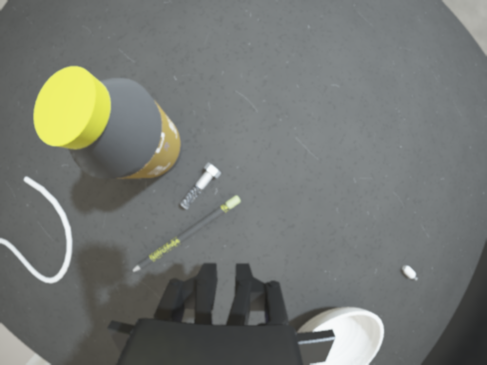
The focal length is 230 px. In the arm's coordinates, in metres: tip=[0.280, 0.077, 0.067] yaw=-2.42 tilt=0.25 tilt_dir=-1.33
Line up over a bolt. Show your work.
Bolt: pixel (200, 184)
Going straight down, the gripper lands at: (222, 241)
Offset right in the picture ≈ -0.020 m
Offset up in the picture ≈ 0.052 m
Picture right, in the arm's axes = (cos(yaw), sin(yaw)) = (cos(-2.42), sin(-2.42)) = (-0.751, -0.661)
Picture up, in the arm's axes = (-sin(yaw), cos(yaw)) = (0.661, -0.751)
Move = offset right * picture right + offset up * picture up = -0.020 * (-0.751, -0.661) + 0.052 * (0.661, -0.751) = (0.049, -0.026) m
Target = tip + move = (0.280, 0.077) + (0.049, -0.026) = (0.329, 0.051) m
Distance to move = sqrt(0.049^2 + (-0.026)^2) = 0.055 m
Lined up before the move (within 0.02 m)? 0.055 >= 0.02, so no
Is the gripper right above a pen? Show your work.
Pen: pixel (187, 233)
Going straight down, the gripper lands at: (222, 241)
Offset right in the picture ≈ -0.030 m
Offset up in the picture ≈ 0.009 m
Picture right, in the arm's axes = (cos(yaw), sin(yaw)) = (cos(-2.42), sin(-2.42)) = (-0.751, -0.661)
Picture up, in the arm's axes = (-sin(yaw), cos(yaw)) = (0.661, -0.751)
Move = offset right * picture right + offset up * picture up = -0.030 * (-0.751, -0.661) + 0.009 * (0.661, -0.751) = (0.028, 0.013) m
Target = tip + move = (0.280, 0.077) + (0.028, 0.013) = (0.308, 0.090) m
Distance to move = sqrt(0.028^2 + 0.013^2) = 0.031 m
Lined up (within 0.02 m)? 0.031 >= 0.02, so no
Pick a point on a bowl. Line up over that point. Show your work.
Bowl: pixel (349, 334)
Going straight down, the gripper lands at: (222, 241)
Offset right in the picture ≈ 0.147 m
Offset up in the picture ≈ -0.129 m
Picture right, in the arm's axes = (cos(yaw), sin(yaw)) = (cos(-2.42), sin(-2.42)) = (-0.751, -0.661)
Picture up, in the arm's axes = (-sin(yaw), cos(yaw)) = (0.661, -0.751)
Move = offset right * picture right + offset up * picture up = 0.147 * (-0.751, -0.661) + (-0.129) * (0.661, -0.751) = (-0.196, 0.000) m
Target = tip + move = (0.280, 0.077) + (-0.196, 0.000) = (0.084, 0.077) m
Distance to move = sqrt((-0.196)^2 + 0.000^2) = 0.196 m
Lined up before the move (within 0.02 m)? 0.196 >= 0.02, so no
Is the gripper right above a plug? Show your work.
Plug: pixel (409, 272)
Going straight down, the gripper lands at: (222, 241)
Offset right in the picture ≈ 0.228 m
Offset up in the picture ≈ -0.059 m
Picture right, in the arm's axes = (cos(yaw), sin(yaw)) = (cos(-2.42), sin(-2.42)) = (-0.751, -0.661)
Picture up, in the arm's axes = (-sin(yaw), cos(yaw)) = (0.661, -0.751)
Move = offset right * picture right + offset up * picture up = 0.228 * (-0.751, -0.661) + (-0.059) * (0.661, -0.751) = (-0.210, -0.106) m
Target = tip + move = (0.280, 0.077) + (-0.210, -0.106) = (0.070, -0.029) m
Distance to move = sqrt((-0.210)^2 + (-0.106)^2) = 0.235 m
Lined up (within 0.02 m)? 0.235 >= 0.02, so no
